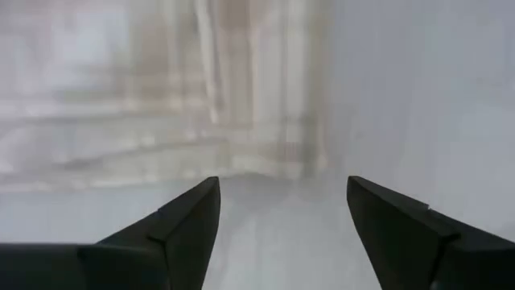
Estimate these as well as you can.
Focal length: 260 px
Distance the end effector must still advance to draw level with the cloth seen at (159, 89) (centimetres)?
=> 7.5
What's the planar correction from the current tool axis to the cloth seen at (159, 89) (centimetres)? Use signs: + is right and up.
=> -7.5, 3.3
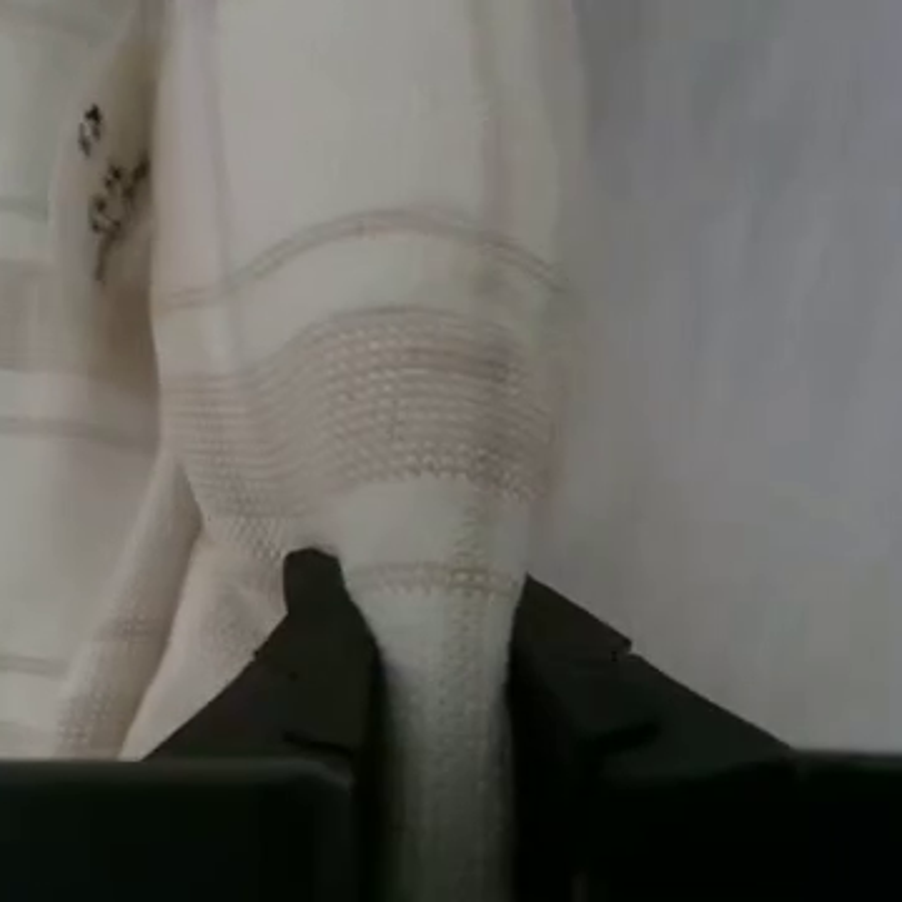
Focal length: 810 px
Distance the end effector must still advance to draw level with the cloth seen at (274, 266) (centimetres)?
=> 1.7
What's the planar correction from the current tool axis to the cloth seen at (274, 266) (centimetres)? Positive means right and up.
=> -1.8, 4.2
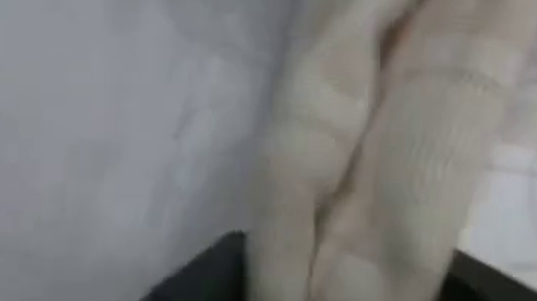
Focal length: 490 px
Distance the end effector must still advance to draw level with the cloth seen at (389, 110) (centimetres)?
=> 1.4
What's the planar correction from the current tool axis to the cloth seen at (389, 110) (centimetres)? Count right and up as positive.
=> 1.3, 2.8
